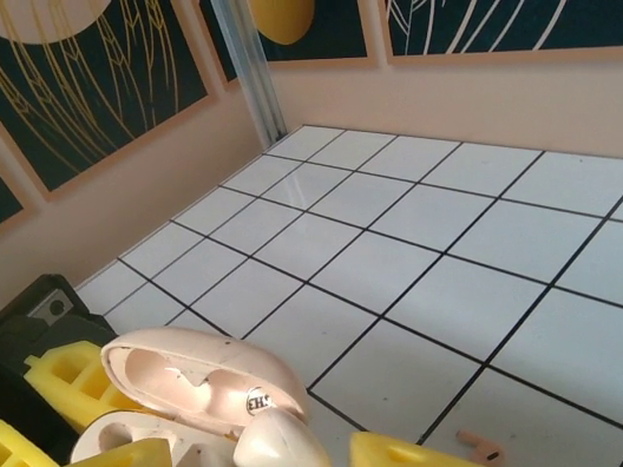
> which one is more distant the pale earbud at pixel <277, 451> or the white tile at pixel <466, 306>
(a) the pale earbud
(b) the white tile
(b)
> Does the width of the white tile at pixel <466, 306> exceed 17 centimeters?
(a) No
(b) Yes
(a)
